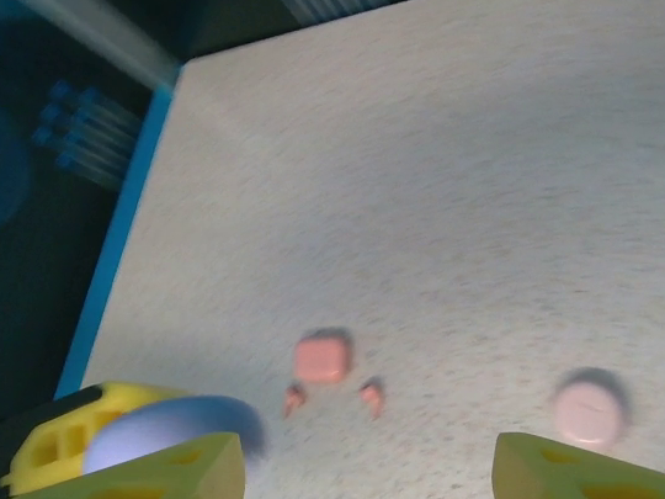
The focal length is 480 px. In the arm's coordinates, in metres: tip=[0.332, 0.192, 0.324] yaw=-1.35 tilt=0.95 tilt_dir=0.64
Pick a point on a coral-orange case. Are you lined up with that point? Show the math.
Coral-orange case: at (323, 354)
Going straight down, the gripper lands at: (580, 461)
Error right in the picture ≈ -0.211 m
Error up in the picture ≈ 0.100 m
Picture right, in the arm's axes = (cos(yaw), sin(yaw)) = (cos(-1.35), sin(-1.35)) = (0.219, -0.976)
Picture up, in the arm's axes = (-sin(yaw), cos(yaw)) = (0.976, 0.219)
Move = error right · picture right + error up · picture up = -0.211 · (0.219, -0.976) + 0.100 · (0.976, 0.219) = (0.051, 0.228) m
Goal = tip + move = (0.332, 0.192) + (0.051, 0.228) = (0.383, 0.420) m
Length of the move = √(0.051² + 0.228²) = 0.234 m
Lined up (within 0.02 m)? 0.234 ≥ 0.02, so no
